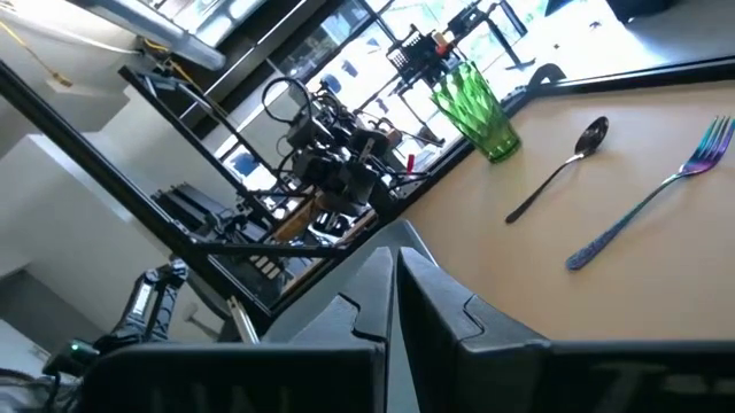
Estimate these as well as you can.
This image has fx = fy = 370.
> If a plate must go to the left of both the fork at x=708, y=154 and the spoon at x=593, y=135 in the image, which one must it go beside, the spoon at x=593, y=135 or the fork at x=708, y=154?
the spoon
> Would nudging the camera leftward bring the spoon at x=593, y=135 closer to the middle of the view?
no
